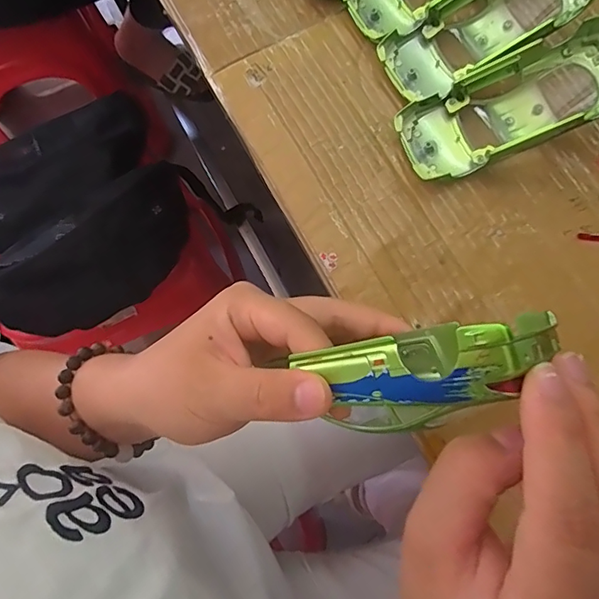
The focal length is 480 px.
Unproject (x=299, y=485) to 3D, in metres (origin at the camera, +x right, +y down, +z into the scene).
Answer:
(0.000, 0.167, 0.453)

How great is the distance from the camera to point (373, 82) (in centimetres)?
30.8

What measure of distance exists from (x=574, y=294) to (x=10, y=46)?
33.19 inches

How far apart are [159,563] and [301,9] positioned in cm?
34.0

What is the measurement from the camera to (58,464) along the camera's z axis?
0.815 ft

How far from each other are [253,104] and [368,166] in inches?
3.36

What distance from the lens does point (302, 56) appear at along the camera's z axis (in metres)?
0.309

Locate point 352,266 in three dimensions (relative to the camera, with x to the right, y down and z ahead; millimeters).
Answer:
(31, -21, 286)

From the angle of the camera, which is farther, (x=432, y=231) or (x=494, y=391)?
(x=432, y=231)

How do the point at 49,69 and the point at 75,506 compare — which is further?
the point at 49,69

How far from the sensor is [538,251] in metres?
0.285

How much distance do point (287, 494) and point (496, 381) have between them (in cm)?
35.2

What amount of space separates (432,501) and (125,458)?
0.616ft

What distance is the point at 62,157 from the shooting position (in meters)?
0.571

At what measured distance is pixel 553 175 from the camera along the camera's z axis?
29.5cm

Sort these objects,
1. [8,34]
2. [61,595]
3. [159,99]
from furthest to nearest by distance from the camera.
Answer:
1. [159,99]
2. [8,34]
3. [61,595]

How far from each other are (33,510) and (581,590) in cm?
20.1

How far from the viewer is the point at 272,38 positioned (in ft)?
1.022

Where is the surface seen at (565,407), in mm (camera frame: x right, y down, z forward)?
(75, 30, 140)

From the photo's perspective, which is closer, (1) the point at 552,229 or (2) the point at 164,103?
(1) the point at 552,229

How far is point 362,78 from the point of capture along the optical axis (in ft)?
1.012

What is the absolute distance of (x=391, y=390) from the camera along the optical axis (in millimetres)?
170

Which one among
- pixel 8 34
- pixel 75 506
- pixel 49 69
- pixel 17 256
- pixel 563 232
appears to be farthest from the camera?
pixel 49 69
